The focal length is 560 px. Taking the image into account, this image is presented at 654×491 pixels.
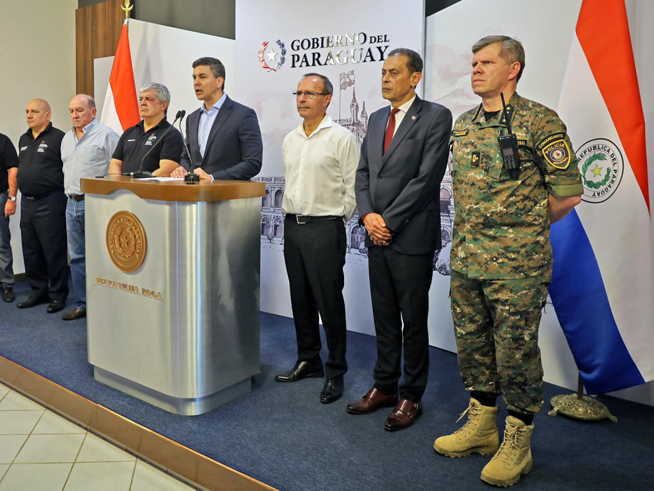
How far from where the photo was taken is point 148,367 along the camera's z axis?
2.60 m

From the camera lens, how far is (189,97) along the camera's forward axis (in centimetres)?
479

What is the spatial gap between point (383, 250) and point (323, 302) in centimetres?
48

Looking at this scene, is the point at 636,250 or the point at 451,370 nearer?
the point at 636,250

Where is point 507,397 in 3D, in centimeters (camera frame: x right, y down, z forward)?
(67, 56, 209)

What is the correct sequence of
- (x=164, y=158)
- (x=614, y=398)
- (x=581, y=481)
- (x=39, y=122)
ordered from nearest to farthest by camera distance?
(x=581, y=481)
(x=614, y=398)
(x=164, y=158)
(x=39, y=122)

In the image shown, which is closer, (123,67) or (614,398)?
(614,398)

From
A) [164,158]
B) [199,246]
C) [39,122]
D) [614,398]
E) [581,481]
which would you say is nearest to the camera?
[581,481]

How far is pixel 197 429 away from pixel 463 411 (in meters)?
1.22

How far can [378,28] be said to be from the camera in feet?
11.9

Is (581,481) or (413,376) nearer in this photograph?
(581,481)

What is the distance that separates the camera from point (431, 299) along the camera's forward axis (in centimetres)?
369

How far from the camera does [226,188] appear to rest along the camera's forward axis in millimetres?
2503

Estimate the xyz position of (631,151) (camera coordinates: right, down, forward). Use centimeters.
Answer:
(131, -40, 248)

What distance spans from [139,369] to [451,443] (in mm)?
1469

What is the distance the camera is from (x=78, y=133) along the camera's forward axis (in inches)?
161

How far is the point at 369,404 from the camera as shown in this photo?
2.57m

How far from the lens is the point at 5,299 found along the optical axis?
451cm

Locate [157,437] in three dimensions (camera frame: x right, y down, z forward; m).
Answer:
(-0.72, 0.81, 2.32)

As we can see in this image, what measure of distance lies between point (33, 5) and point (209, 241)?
4455 millimetres

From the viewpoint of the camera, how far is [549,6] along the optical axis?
9.73ft

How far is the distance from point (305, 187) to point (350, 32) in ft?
5.18

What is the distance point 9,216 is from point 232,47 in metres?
2.75
